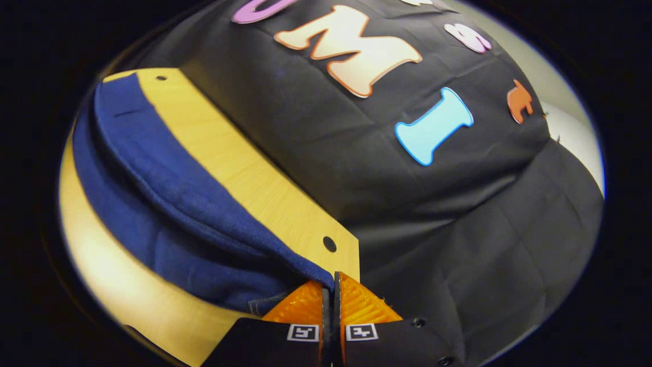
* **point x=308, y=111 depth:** 0.46 meters
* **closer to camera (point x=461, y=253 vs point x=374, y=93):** Point x=374, y=93
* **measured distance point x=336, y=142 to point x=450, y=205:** 0.52 meters
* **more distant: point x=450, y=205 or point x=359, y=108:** Point x=450, y=205
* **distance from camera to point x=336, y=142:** 0.50 meters
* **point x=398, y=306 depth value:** 0.55 meters
